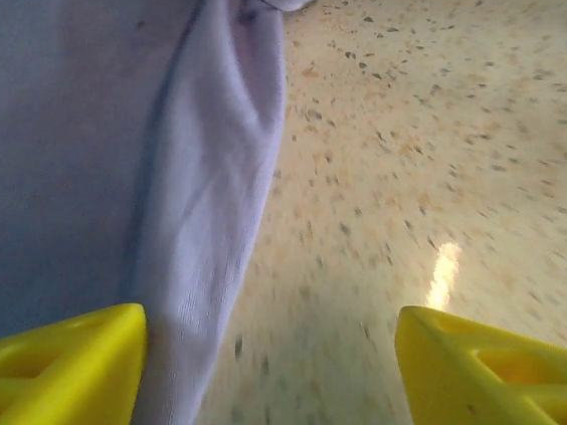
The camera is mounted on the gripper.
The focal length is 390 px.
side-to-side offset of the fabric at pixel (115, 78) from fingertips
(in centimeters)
left by 5.5
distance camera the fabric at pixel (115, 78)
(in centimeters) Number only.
13.6
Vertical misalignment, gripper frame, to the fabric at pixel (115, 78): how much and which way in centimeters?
up by 4.3
